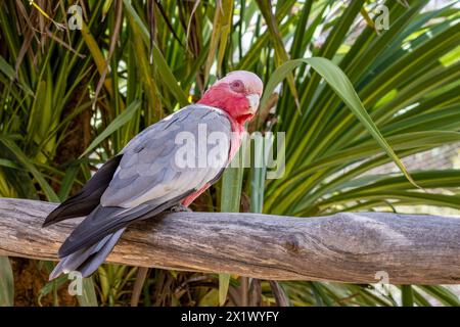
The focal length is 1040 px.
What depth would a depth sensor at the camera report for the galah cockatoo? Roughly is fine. About 1.2m.
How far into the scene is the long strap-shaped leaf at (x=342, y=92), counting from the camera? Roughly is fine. About 1.2m.
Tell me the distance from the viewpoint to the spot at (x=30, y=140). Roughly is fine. About 1.7m.
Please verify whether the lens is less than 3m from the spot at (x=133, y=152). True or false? True.
